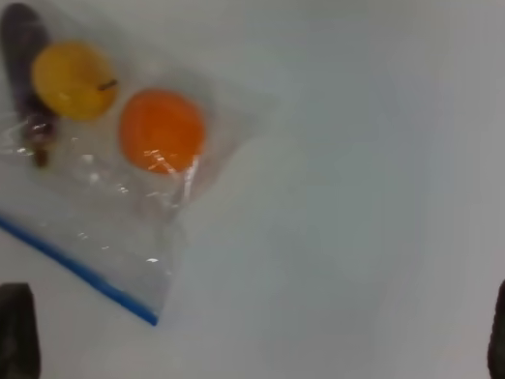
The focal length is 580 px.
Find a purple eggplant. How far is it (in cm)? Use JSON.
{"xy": [24, 37], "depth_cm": 58.7}
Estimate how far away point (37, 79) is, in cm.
55.3
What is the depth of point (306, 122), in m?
0.548
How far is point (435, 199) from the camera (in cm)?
51.0
